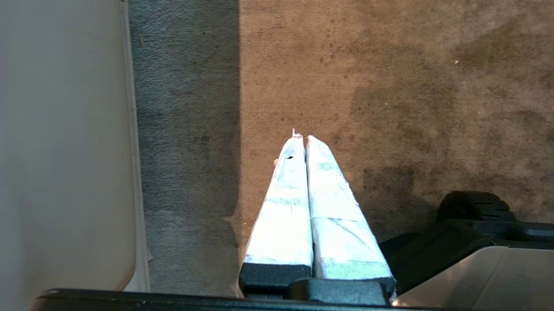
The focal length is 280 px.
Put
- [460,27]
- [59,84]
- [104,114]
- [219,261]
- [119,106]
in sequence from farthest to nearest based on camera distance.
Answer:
1. [219,261]
2. [460,27]
3. [119,106]
4. [104,114]
5. [59,84]

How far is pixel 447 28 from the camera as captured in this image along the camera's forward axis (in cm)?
50.8

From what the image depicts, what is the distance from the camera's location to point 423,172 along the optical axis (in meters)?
0.56

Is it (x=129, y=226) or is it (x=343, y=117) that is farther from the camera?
(x=343, y=117)

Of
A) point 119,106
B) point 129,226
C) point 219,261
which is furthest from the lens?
point 219,261

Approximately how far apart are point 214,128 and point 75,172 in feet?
1.01

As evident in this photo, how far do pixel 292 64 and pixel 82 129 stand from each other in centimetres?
37.0

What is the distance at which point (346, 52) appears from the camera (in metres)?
0.52

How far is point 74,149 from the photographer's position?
0.877 ft

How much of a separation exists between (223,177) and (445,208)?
0.45 m

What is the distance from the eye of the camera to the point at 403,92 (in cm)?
53.3

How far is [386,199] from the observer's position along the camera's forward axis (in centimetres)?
57.5

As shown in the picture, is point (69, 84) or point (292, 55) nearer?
point (69, 84)

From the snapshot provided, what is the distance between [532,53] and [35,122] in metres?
0.74

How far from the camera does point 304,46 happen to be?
52.5 centimetres

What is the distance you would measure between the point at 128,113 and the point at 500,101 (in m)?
0.65

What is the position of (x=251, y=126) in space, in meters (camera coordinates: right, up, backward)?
(-0.053, 0.068, -0.558)

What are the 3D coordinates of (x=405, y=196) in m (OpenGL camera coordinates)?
(0.260, -0.072, -0.572)

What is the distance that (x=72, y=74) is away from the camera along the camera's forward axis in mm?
264

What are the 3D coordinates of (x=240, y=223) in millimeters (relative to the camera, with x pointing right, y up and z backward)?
(-79, -132, -598)

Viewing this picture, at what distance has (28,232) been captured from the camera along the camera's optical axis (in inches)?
8.46

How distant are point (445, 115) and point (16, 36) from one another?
2.014 feet

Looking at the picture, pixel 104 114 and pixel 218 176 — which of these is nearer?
pixel 104 114
